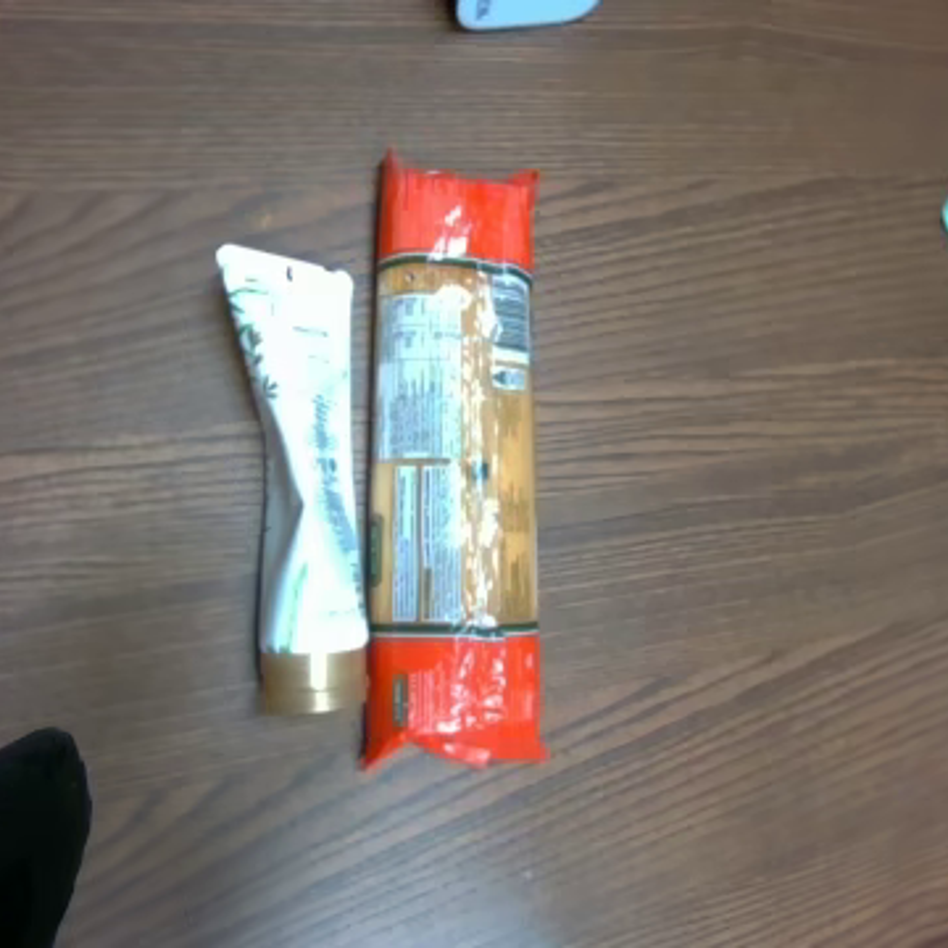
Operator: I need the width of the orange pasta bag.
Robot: 0.079 metres
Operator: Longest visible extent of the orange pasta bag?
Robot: 0.285 metres
